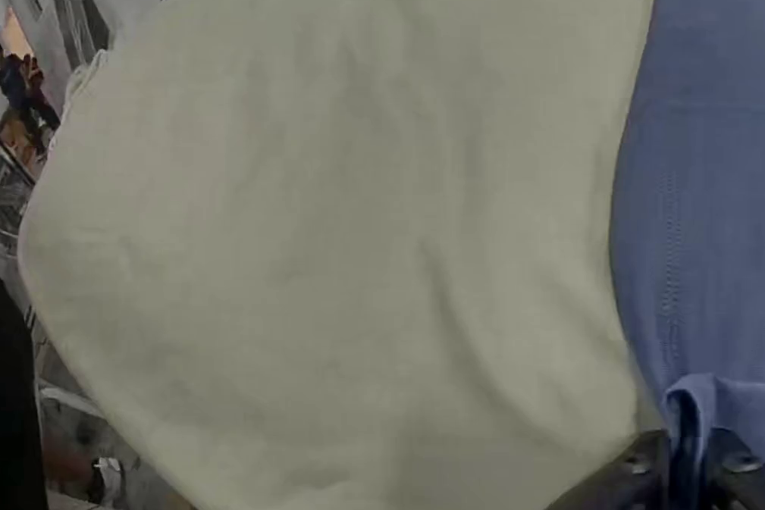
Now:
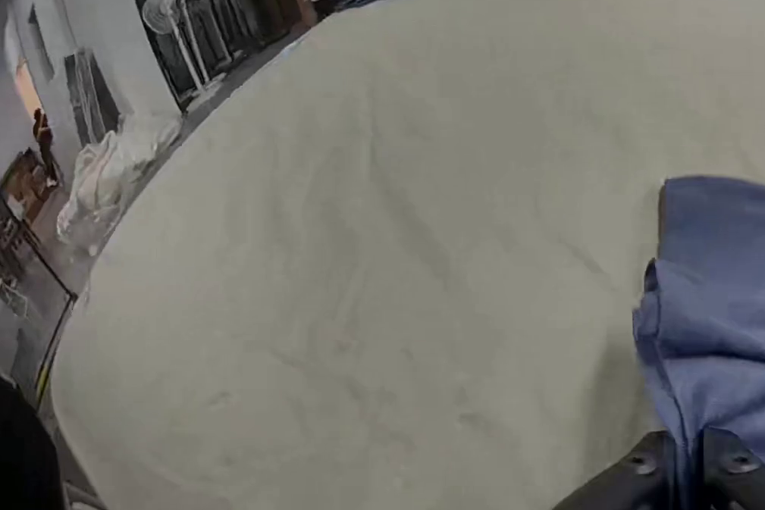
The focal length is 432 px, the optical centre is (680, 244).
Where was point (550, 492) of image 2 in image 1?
[463, 166]
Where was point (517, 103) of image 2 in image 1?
out of view
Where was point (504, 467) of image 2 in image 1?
[416, 143]
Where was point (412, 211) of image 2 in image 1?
out of view
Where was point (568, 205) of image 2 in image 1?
out of view
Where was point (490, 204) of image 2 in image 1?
out of view
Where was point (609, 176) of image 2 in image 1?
out of view
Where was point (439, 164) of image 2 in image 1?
out of view
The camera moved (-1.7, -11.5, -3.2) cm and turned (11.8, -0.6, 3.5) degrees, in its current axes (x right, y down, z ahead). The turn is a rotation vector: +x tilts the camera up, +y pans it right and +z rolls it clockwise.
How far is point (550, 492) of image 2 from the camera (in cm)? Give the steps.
Same point in image 1: (463, 166)
Lens distortion: too large to triangulate
Estimated depth ≈ 18.3 cm
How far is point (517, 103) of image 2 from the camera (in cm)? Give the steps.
Same point in image 1: out of view, so can't triangulate
Estimated depth ≈ 38.9 cm
